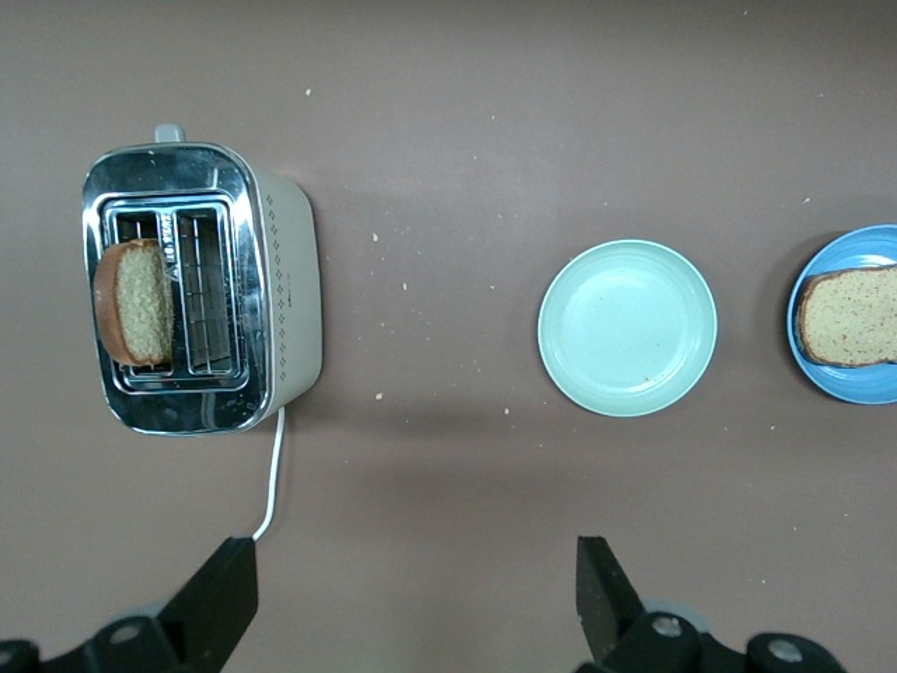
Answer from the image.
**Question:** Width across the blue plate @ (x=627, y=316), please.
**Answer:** Measured across, the blue plate @ (x=627, y=316) comes to 19.8cm.

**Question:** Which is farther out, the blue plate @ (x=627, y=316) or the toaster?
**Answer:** Of the blue plate @ (x=627, y=316) and the toaster, the more remote from the camera is the blue plate.

